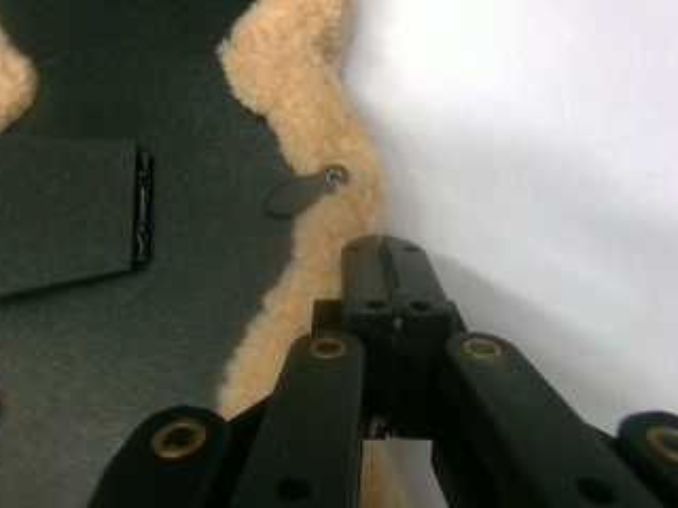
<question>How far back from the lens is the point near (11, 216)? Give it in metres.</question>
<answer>Roughly 0.121 m from the viewpoint.</answer>
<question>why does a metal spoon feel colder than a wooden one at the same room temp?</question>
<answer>Metal conducts heat away from your hand faster than wood does.</answer>
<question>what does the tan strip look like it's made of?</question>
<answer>It looks like a fluffy, fleece-like or plush fabric.</answer>
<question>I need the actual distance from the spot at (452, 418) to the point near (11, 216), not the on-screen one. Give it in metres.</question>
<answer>I'd say 0.122 m.</answer>
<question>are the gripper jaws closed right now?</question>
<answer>Yes, the two jaws are together with only a thin seam between them.</answer>
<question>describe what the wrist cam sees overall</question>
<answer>A black gripper with its jaws together reaches in from the bottom of the frame. Behind it, a wavy strip of tan fuzzy material runs along the border between a dark surface and a plain white area. A small dark tab with a screw-like piece at one end overlaps the strip, and a dark flat panel sits at the left.</answer>
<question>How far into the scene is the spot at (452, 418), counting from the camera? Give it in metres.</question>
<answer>About 0.071 m.</answer>
